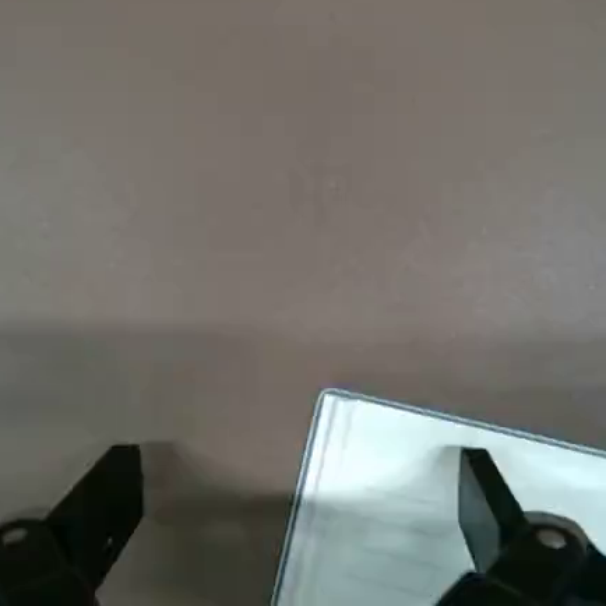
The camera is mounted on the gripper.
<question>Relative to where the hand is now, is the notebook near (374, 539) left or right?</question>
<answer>right</answer>
